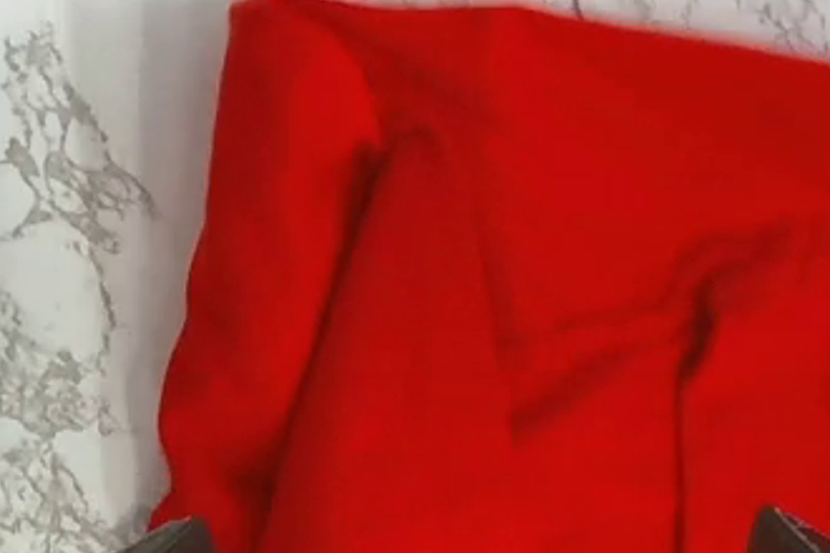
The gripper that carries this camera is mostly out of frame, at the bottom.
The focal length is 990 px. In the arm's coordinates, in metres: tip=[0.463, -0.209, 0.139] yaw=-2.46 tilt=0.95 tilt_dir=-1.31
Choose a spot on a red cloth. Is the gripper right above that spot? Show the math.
Red cloth: pixel (625, 438)
Spot straight below the gripper: (283, 483)
Offset right in the image: about 0.122 m
Offset up in the image: about 0.004 m
Image right, in the arm's axes = (cos(yaw), sin(yaw)) = (cos(-2.46), sin(-2.46)) = (-0.777, -0.630)
Image up, in the arm's axes = (-sin(yaw), cos(yaw)) = (0.630, -0.777)
Move = offset right * image right + offset up * image up = 0.122 * (-0.777, -0.630) + 0.004 * (0.630, -0.777) = (-0.092, -0.080) m
Target = tip + move = (0.463, -0.209) + (-0.092, -0.080) = (0.371, -0.289) m
Distance to move = sqrt((-0.092)^2 + (-0.080)^2) = 0.122 m
Lined up (within 0.02 m)? 0.122 >= 0.02, so no
